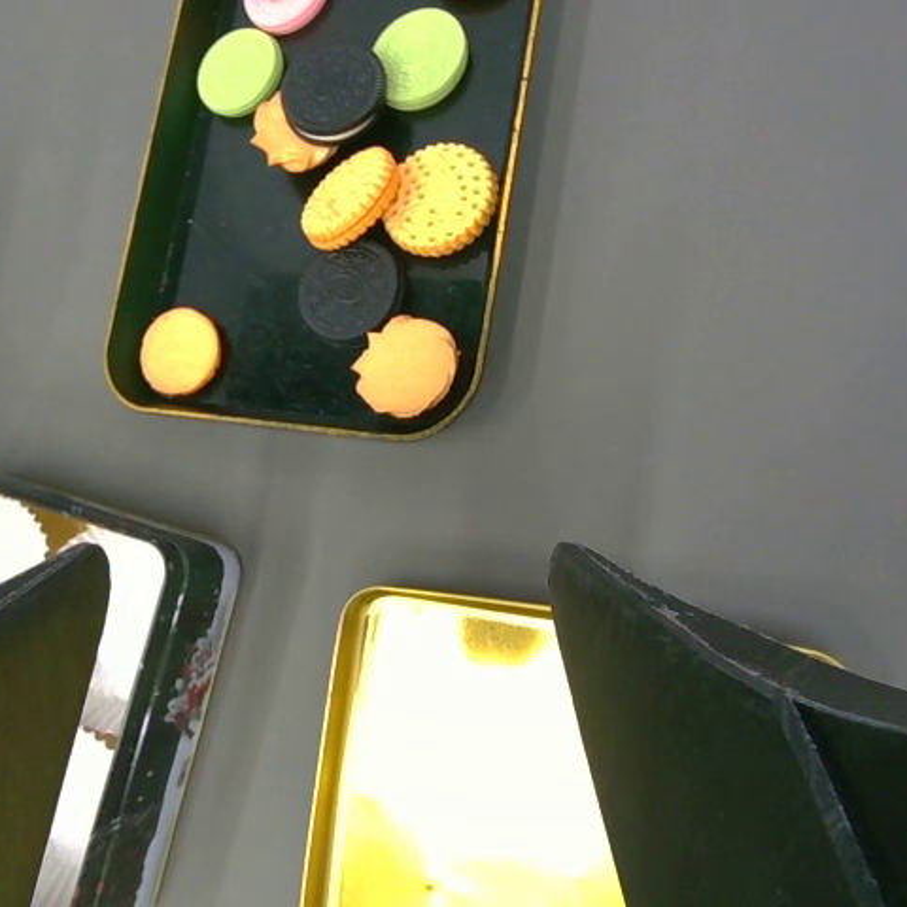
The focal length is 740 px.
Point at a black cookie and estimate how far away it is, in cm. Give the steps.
Position in the image: (352, 288)
Endpoints: (302, 309), (400, 276)
Size in pixels = √((400 − 302)² + (309 − 276)²) = 103 px
Actual size ≈ 4.5 cm
Depth = focal length × actual size / size in pixels = 740 × 4.5 / 103 = 32.3 cm
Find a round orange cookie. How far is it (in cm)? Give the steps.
Position in the image: (180, 350)
Endpoints: (180, 308), (180, 393)
Size in pixels = 393 − 308 = 85 px
Actual size ≈ 4.1 cm
Depth = focal length × actual size / size in pixels = 740 × 4.1 / 85 = 35.7 cm
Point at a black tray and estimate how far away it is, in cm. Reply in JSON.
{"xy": [218, 244], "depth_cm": 35.9}
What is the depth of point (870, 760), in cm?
6.0
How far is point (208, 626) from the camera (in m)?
0.310
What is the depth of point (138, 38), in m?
0.406
